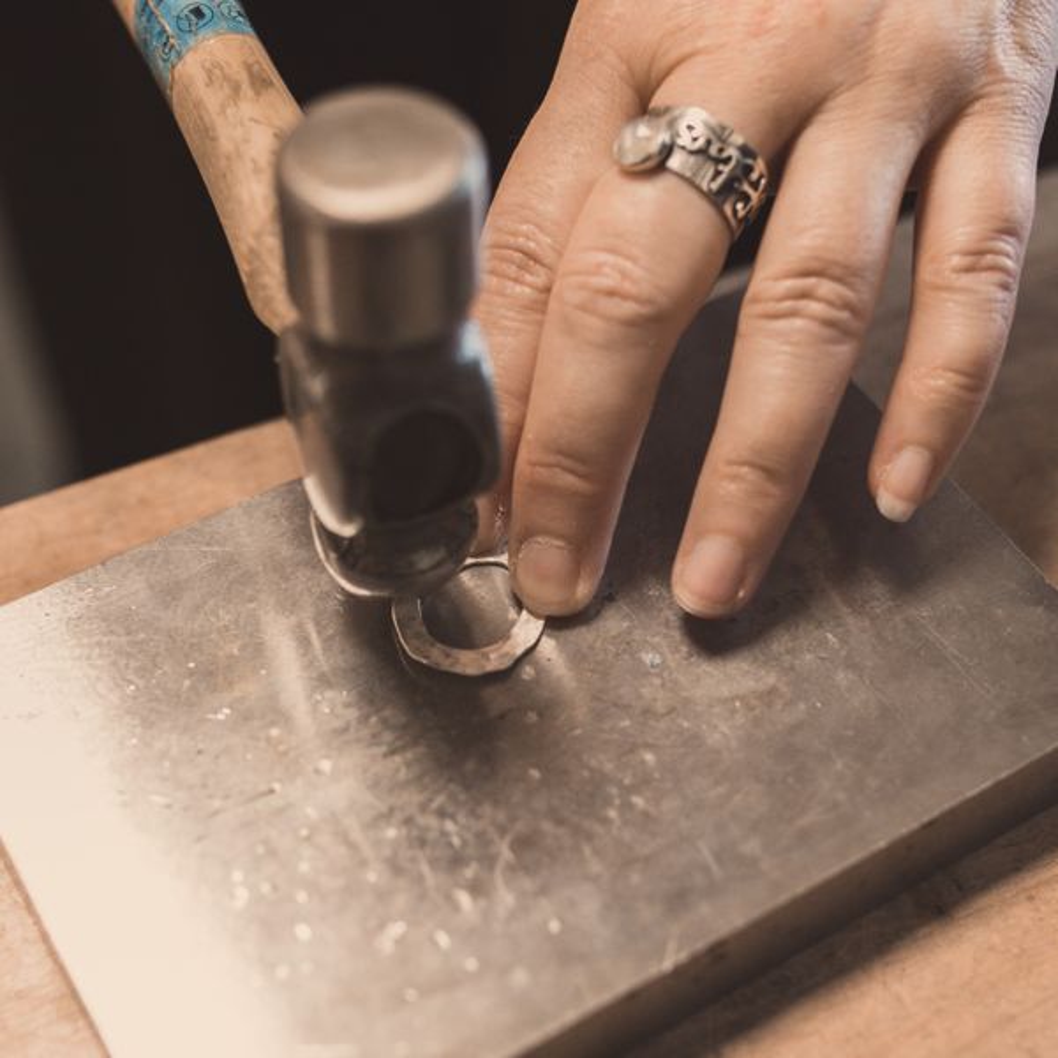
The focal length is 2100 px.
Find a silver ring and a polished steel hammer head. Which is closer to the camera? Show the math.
Silver ring: at (697, 159), depth ≈ 30.6 cm
Polished steel hammer head: at (388, 335), depth ≈ 24.1 cm
Compare the depths: 24.1 < 30.6
Closer to the camera: polished steel hammer head
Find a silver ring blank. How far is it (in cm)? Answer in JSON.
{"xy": [462, 656], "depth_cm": 31.0}
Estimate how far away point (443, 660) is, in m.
0.309
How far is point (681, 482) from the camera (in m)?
0.334
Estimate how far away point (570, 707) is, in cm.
30.6
